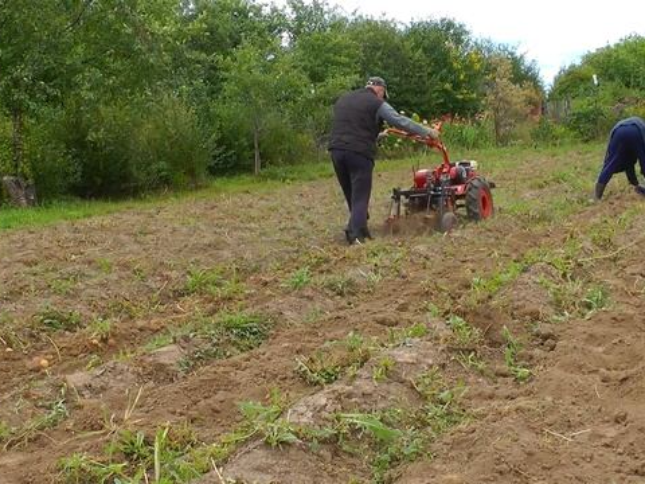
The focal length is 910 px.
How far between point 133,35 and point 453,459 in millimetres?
12109

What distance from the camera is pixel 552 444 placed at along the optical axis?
12.3 ft

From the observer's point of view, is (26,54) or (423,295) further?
(26,54)

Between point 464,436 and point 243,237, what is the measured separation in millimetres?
6300

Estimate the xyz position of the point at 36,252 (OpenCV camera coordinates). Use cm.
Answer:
(-286, 10, 922)

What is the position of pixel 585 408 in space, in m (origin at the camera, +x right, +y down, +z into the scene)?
(1.20, 0.76, 4.15)

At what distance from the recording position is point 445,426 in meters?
4.15

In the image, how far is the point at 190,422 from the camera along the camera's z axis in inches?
170

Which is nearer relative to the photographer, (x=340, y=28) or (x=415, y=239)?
(x=415, y=239)

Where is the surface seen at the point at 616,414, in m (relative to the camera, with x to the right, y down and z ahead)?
(1.30, 0.76, 4.01)

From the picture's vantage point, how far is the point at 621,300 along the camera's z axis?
6.09m

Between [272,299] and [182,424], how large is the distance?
2.74 m

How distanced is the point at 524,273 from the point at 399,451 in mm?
2959

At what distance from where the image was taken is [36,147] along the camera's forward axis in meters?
14.5

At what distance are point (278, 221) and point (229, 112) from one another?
7.82 m

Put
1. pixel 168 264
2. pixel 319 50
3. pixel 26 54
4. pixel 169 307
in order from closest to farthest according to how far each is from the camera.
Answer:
pixel 169 307, pixel 168 264, pixel 26 54, pixel 319 50

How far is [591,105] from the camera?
81.7 ft

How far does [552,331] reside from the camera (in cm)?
544

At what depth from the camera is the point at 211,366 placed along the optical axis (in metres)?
5.17

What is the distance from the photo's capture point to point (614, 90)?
28.8m

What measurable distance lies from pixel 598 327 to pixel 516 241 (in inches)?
116

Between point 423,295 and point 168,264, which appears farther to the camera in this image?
point 168,264

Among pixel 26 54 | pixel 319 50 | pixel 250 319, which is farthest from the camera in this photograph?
pixel 319 50
